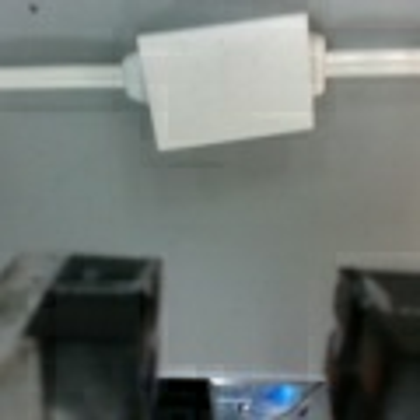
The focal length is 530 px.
required jaw opening for the white block @ column 222, row 82: 3.0cm
the white block @ column 222, row 82 span: 4.4cm
Euclidean the white bar @ column 386, row 64–the white block @ column 222, row 82: 4.6cm
